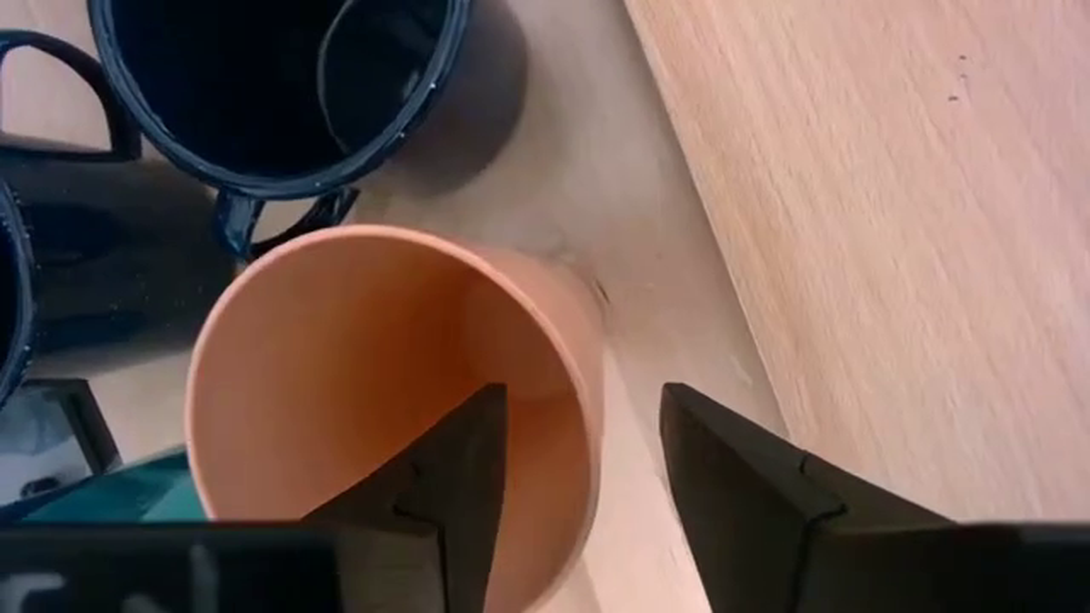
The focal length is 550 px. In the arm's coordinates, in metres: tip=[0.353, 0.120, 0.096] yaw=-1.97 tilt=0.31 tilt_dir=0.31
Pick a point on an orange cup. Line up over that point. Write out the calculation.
Orange cup: at (380, 317)
Spot straight below the gripper: (627, 326)
Error right in the picture ≈ -0.057 m
Error up in the picture ≈ 0.013 m
Picture right, in the arm's axes = (cos(yaw), sin(yaw)) = (cos(-1.97), sin(-1.97)) = (-0.389, -0.921)
Picture up, in the arm's axes = (-sin(yaw), cos(yaw)) = (0.921, -0.389)
Move = error right × picture right + error up × picture up = -0.057 × (-0.389, -0.921) + 0.013 × (0.921, -0.389) = (0.034, 0.047) m
New position = tip + move = (0.353, 0.120) + (0.034, 0.047) = (0.387, 0.167) m
Distance to move = √(0.034² + 0.047²) = 0.058 m
Lined up to begin with (within 0.02 m)? 0.058 ≥ 0.02, so no
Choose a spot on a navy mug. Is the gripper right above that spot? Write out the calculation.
Navy mug: at (114, 261)
Spot straight below the gripper: (627, 326)
Error right in the picture ≈ -0.165 m
Error up in the picture ≈ 0.025 m
Picture right, in the arm's axes = (cos(yaw), sin(yaw)) = (cos(-1.97), sin(-1.97)) = (-0.389, -0.921)
Picture up, in the arm's axes = (-sin(yaw), cos(yaw)) = (0.921, -0.389)
Move = error right × picture right + error up × picture up = -0.165 × (-0.389, -0.921) + 0.025 × (0.921, -0.389) = (0.087, 0.142) m
New position = tip + move = (0.353, 0.120) + (0.087, 0.142) = (0.440, 0.262) m
Distance to move = √(0.087² + 0.142²) = 0.167 m
Lined up (within 0.02 m)? 0.167 ≥ 0.02, so no
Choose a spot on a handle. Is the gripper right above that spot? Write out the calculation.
Handle: at (51, 50)
Spot straight below the gripper: (627, 326)
Error right in the picture ≈ -0.201 m
Error up in the picture ≈ 0.099 m
Picture right, in the arm's axes = (cos(yaw), sin(yaw)) = (cos(-1.97), sin(-1.97)) = (-0.389, -0.921)
Picture up, in the arm's axes = (-sin(yaw), cos(yaw)) = (0.921, -0.389)
Move = error right × picture right + error up × picture up = -0.201 × (-0.389, -0.921) + 0.099 × (0.921, -0.389) = (0.169, 0.147) m
New position = tip + move = (0.353, 0.120) + (0.169, 0.147) = (0.522, 0.267) m
Distance to move = √(0.169² + 0.147²) = 0.224 m
Lined up (within 0.02 m)? 0.224 ≥ 0.02, so no
